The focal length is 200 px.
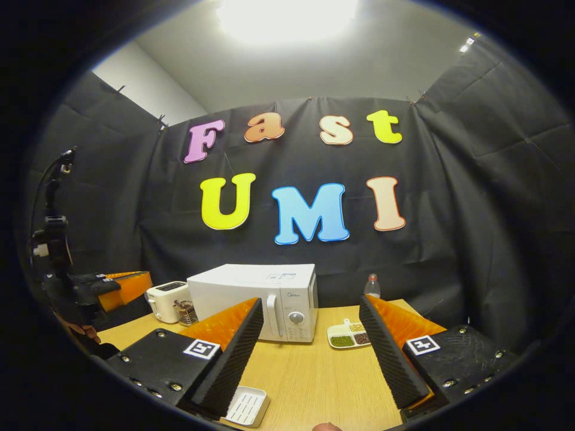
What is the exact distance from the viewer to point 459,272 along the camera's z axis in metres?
0.602

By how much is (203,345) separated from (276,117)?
44.97 inches

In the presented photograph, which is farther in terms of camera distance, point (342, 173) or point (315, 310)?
point (342, 173)

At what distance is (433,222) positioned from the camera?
2.354 feet

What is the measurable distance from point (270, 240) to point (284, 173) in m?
0.371

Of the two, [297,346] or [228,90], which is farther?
[228,90]

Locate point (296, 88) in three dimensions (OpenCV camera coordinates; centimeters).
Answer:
(6.0, -183.1, 193.2)

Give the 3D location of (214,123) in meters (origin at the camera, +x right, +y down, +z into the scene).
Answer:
(-0.479, -0.661, 1.028)

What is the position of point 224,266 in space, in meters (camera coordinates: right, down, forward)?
(-0.294, 0.262, 0.828)

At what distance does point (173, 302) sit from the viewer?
59.7cm

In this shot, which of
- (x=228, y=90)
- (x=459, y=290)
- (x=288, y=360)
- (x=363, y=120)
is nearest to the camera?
(x=288, y=360)

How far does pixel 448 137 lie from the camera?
61.4 centimetres

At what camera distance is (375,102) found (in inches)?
34.80

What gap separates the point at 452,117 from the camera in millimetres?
539

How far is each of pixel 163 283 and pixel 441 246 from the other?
157.6cm

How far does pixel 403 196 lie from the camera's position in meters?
0.795

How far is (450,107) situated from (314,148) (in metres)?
0.780

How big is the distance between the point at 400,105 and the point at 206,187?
127.5 centimetres

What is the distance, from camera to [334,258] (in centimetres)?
82.9

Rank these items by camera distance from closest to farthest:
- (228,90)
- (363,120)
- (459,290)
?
(459,290)
(363,120)
(228,90)

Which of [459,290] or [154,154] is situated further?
[154,154]

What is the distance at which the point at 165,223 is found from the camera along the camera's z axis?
3.242 feet

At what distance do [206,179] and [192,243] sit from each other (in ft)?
1.300
